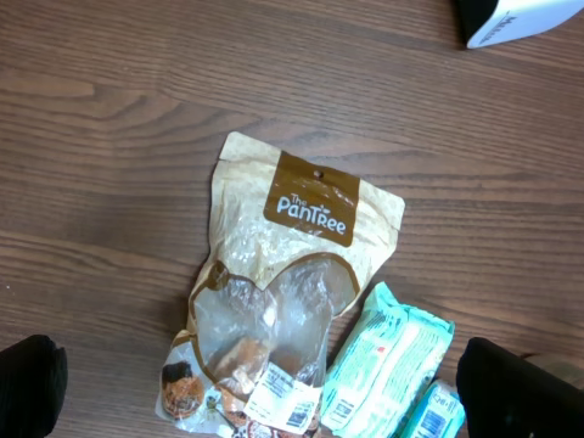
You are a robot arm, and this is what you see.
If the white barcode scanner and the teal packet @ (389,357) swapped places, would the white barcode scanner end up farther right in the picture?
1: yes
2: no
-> 2
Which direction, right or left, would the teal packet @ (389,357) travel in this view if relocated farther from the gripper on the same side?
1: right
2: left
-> 1
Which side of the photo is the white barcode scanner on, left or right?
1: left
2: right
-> 2
